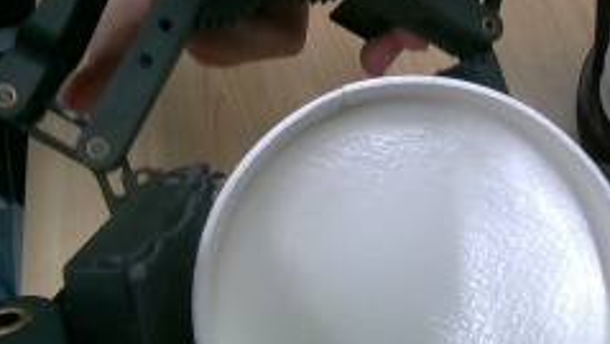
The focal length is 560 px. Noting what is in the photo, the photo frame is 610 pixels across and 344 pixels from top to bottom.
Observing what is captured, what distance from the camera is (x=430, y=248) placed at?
7.9cm

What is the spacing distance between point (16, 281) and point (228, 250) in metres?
0.27

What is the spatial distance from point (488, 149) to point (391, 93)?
0.053ft

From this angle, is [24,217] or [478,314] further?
[24,217]

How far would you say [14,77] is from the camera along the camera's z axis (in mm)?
144

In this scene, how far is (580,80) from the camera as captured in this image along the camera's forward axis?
0.25 m

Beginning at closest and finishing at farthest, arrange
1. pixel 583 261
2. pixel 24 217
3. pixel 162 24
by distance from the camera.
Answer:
pixel 583 261
pixel 162 24
pixel 24 217

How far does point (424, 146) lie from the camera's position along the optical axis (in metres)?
0.08

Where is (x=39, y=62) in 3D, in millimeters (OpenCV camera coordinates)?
(-66, -27, 144)

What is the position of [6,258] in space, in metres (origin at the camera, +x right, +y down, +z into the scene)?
(-0.167, 0.049, 0.326)

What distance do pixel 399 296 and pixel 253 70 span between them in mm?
260

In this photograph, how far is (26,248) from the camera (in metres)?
0.31

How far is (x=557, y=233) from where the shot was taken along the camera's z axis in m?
0.08

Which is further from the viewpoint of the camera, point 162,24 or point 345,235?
point 162,24

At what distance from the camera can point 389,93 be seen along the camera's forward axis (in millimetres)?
78

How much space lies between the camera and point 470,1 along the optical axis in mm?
159

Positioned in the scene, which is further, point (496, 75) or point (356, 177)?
point (496, 75)

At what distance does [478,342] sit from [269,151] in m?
0.04

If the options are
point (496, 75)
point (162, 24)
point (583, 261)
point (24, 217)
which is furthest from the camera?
point (24, 217)

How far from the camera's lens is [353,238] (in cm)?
8.0

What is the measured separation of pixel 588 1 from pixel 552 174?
0.813 ft

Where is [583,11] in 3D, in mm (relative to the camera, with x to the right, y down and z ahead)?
(145, -84, 276)

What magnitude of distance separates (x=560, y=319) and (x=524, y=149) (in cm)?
2.5
